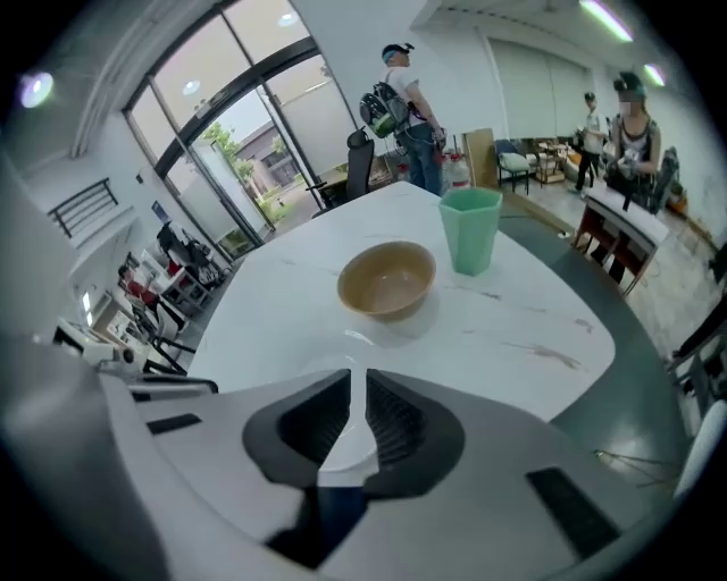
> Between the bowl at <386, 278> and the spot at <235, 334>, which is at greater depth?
the spot at <235, 334>
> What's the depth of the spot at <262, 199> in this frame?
about 300.4 centimeters
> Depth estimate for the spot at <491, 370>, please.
about 12.7 centimeters
